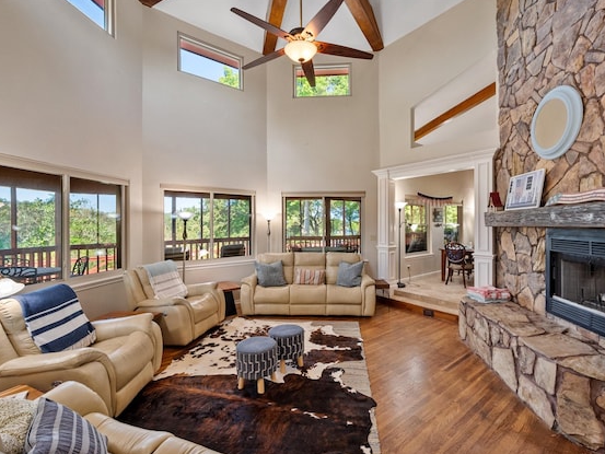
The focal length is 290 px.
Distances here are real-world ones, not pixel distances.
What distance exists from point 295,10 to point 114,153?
3917 mm

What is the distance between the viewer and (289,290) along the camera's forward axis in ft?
15.0

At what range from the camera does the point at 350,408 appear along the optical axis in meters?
2.25

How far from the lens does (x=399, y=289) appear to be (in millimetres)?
5280

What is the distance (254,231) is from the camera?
610 cm

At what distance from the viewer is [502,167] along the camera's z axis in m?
3.70

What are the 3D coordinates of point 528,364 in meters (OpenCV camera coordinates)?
(1.86, 1.13, 2.24)

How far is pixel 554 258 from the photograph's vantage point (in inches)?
111

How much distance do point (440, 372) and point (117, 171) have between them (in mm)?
4866

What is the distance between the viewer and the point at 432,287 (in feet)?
18.1

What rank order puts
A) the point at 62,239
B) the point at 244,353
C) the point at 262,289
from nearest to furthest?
the point at 244,353
the point at 62,239
the point at 262,289

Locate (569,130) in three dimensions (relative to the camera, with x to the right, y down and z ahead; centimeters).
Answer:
(254, -91, 260)

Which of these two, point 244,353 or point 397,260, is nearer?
point 244,353

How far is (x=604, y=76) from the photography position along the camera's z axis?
2.29m

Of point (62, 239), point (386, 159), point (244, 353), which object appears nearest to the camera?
point (244, 353)

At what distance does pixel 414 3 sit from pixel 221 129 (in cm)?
399

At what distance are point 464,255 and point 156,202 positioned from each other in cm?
576

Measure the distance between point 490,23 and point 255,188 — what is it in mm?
4680

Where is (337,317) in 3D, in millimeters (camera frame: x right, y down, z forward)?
(564, 1430, 4472)

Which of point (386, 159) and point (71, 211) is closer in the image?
point (71, 211)

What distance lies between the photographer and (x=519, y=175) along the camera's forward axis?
3.30 meters

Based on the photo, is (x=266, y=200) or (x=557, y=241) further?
(x=266, y=200)

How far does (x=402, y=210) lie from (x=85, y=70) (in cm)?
556
